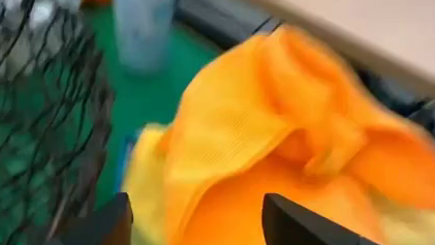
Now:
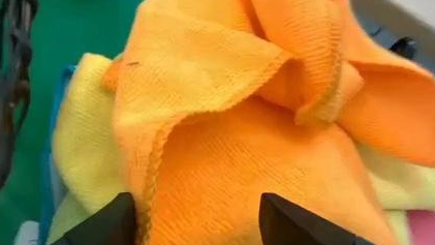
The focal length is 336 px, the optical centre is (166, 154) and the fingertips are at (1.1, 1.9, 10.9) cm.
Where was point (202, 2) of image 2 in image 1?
[230, 88]
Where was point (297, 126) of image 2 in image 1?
[306, 179]
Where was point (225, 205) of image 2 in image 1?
[249, 242]
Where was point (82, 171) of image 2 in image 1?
[142, 211]
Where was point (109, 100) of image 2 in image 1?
[161, 164]
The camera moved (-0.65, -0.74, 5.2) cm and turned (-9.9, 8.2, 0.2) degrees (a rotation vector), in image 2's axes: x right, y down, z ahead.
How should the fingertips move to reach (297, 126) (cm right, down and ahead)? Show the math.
Match in image 1: (306, 179)
Lens distortion: small
Corrected for the turn = (306, 179) rotated by (9.9, -8.2, -0.2) degrees = (253, 120)
Parallax in x = 253 − 297 = -44 px
Pixels from centre = 253 − 166 = 87 px
Depth = (focal length × move right − pixels from centre × move ahead) ÷ parallax = (336 × (-0.65) − 87 × 5.2) ÷ (-44) = (-218.4 − 452.4) ÷ (-44) = -670.8 ÷ (-44) = 15.2 cm
Right of the camera = (x − centre x) × depth ÷ focal length = (297 − 166) × 15.2 ÷ 336 = 5.9 cm
Down from the camera = (y − centre y) × depth ÷ focal length = (126 − 154) × 15.2 ÷ 336 = -1.3 cm
From the fingertips = (right, down, depth) − fingertips = (5.9, -1.3, 15.2) − (1.1, 1.9, 10.9) = (4.8, -3.2, 4.3) cm
If I closed now, would that point be between the fingertips? no
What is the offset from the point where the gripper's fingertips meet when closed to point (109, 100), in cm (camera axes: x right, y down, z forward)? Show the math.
Match in image 1: (161, 164)
Lens distortion: small
Corrected for the turn = (161, 164) rotated by (9.9, -8.2, -0.2) degrees = (112, 105)
Parallax in y = 105 − 100 = 5 px, too small to triangulate
Depth ≈ 15.8 cm
Right of the camera = (x − centre x) × depth ÷ focal length = (109 − 166) × 15.8 ÷ 336 = -2.7 cm
Down from the camera = (y − centre y) × depth ÷ focal length = (100 − 154) × 15.8 ÷ 336 = -2.5 cm
From the fingertips = (right, down, depth) − fingertips = (-2.7, -2.5, 15.8) − (1.1, 1.9, 10.9) = (-3.8, -4.4, 4.9) cm
If I closed now, would that point be between the fingertips? no
